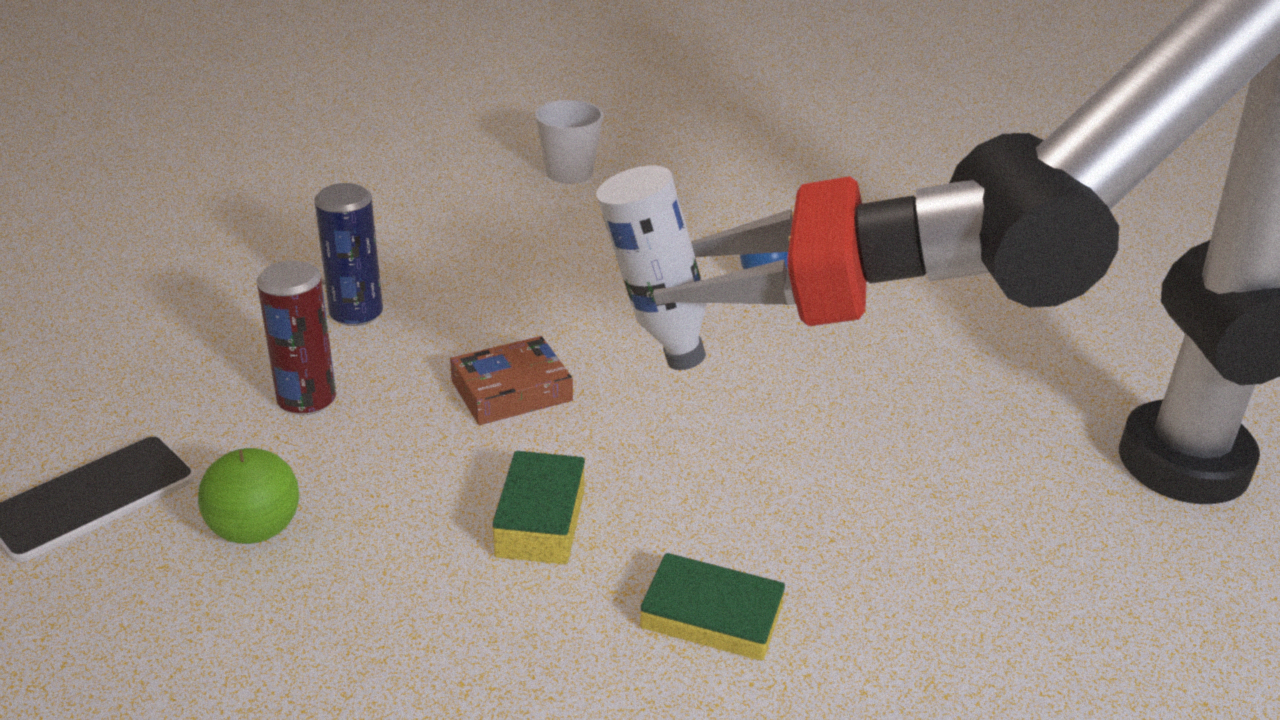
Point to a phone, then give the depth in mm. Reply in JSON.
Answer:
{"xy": [90, 497], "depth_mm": 1049}

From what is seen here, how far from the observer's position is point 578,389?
120.1 cm

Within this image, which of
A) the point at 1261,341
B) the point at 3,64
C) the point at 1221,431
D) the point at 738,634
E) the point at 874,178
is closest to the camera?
the point at 738,634

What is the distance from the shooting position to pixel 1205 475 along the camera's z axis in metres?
1.074

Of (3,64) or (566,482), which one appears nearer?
(566,482)

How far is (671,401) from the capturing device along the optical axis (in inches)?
46.87

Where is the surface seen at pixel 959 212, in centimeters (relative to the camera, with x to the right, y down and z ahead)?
(20.9, -9.7, 85.0)

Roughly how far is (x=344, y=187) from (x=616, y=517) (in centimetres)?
42.5

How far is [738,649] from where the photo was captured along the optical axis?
36.91 inches

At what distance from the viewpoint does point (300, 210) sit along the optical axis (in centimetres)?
146.1

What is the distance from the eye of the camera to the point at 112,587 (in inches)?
38.58

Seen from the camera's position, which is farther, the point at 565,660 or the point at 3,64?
the point at 3,64

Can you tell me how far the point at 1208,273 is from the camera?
40.10 inches

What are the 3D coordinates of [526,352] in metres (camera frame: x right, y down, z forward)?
(-0.105, -0.007, 1.199)

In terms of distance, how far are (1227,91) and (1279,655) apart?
1.376 ft

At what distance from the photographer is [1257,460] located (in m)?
1.094

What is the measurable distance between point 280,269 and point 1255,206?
0.776 m

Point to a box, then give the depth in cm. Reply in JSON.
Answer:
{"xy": [511, 380], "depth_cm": 116.2}

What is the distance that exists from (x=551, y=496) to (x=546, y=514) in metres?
0.021
